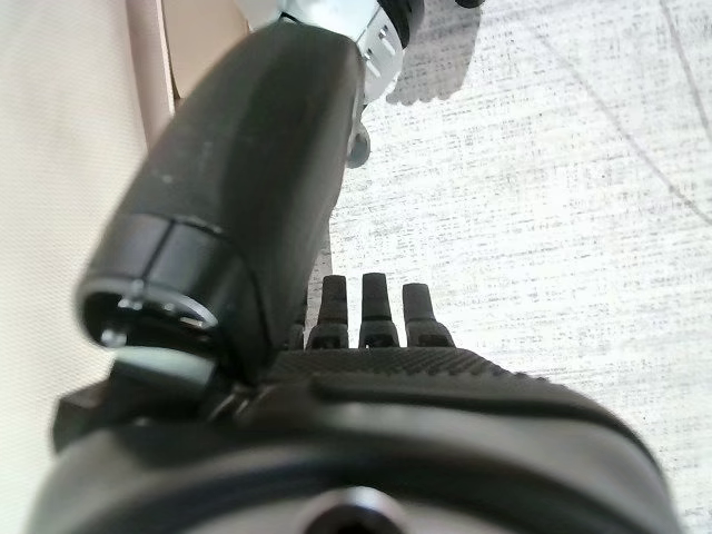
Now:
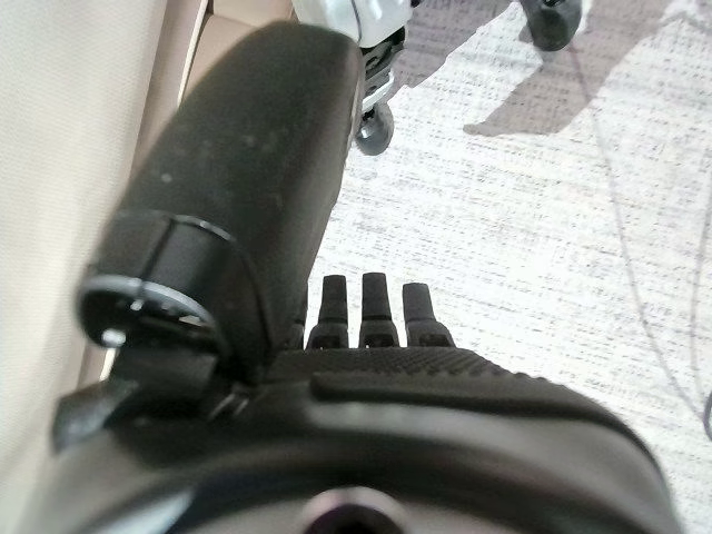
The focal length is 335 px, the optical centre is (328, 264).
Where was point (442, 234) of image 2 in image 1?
[456, 207]
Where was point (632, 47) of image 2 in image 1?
out of view
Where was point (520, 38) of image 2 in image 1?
[446, 6]
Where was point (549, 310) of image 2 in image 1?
[588, 233]
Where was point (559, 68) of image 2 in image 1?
[494, 16]
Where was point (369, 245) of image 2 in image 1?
[392, 247]
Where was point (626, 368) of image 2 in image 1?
[684, 254]
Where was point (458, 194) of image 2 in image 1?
[455, 164]
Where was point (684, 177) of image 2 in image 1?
[651, 61]
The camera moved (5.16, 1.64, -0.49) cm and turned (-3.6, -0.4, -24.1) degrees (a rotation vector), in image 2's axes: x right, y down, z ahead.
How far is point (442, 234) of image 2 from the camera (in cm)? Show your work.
In image 1: (456, 207)
Lens distortion: small
Corrected for the turn = (456, 207) rotated by (3.6, 0.4, 24.1) degrees = (476, 244)
Shift in x = 476 - 442 = 34 px
Pixels from centre = 476 - 328 = 148 px
Depth = (focal length * move right - pixels from centre * move ahead) / shift = (335 * 5.16 - 148 * (-0.49)) / 34 = (1728.6 - (-72.52)) / 34 = 1801.12 / 34 = 53.0 cm
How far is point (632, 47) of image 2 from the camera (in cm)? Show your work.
In image 1: out of view, so can't triangulate
Estimated depth ~ 44.4 cm
